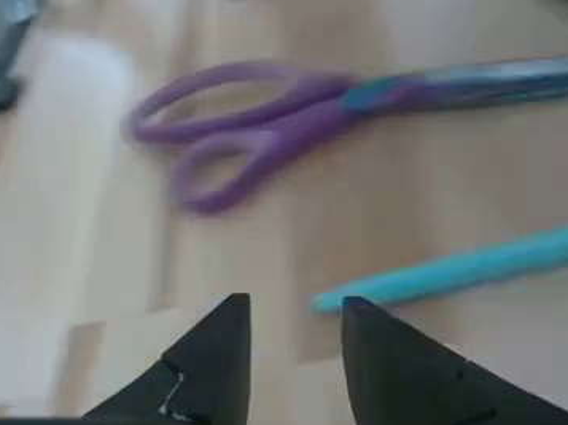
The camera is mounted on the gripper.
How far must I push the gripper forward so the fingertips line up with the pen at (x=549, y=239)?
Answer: About 3.3 cm
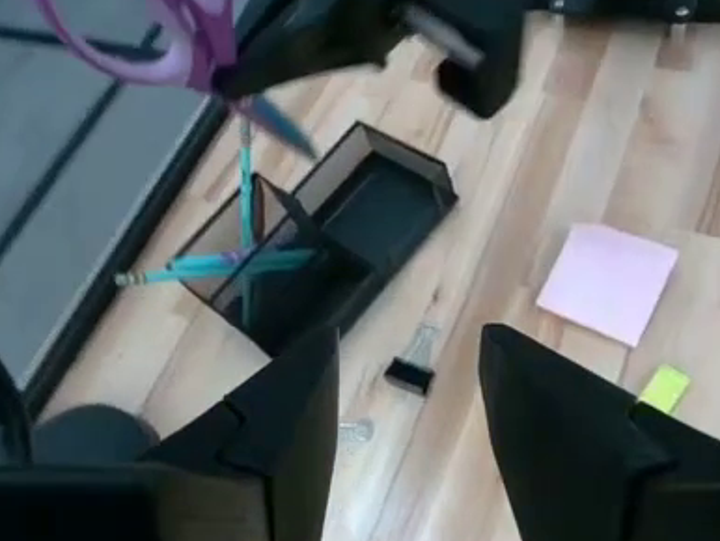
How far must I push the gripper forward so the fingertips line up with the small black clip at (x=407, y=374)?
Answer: About 29.8 cm
